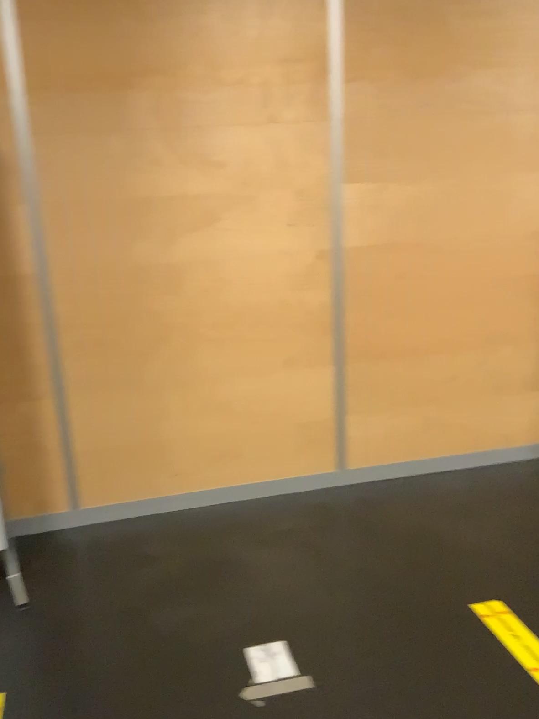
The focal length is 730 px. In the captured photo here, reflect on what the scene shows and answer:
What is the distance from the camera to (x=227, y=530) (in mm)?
2972

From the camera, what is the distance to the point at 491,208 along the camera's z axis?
121 inches

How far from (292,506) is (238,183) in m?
1.36

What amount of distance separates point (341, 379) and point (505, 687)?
1.44 metres

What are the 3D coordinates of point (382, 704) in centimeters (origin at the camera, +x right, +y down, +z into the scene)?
(31, 94, 198)

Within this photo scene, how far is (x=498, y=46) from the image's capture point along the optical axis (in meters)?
2.92

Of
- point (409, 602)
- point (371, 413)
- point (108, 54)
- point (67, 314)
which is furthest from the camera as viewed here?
point (371, 413)

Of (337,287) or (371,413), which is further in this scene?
(371,413)

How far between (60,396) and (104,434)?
24 centimetres

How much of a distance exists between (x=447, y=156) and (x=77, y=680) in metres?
2.36

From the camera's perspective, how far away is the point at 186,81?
271cm

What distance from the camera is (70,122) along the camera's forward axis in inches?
104

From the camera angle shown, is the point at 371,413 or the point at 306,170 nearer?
the point at 306,170

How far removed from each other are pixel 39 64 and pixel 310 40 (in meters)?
1.00

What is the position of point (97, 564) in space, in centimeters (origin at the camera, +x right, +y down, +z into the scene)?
(-65, 77, 273)

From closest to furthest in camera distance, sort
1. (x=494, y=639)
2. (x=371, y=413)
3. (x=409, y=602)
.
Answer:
(x=494, y=639), (x=409, y=602), (x=371, y=413)

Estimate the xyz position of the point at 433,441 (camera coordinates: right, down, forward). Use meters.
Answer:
(0.75, 0.37, 3.37)

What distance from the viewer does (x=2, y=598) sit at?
253 cm

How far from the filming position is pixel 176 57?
2675 millimetres

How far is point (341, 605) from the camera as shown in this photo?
2428 mm

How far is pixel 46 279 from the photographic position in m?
2.78

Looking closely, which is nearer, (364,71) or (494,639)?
(494,639)

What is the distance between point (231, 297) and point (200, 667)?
1417mm
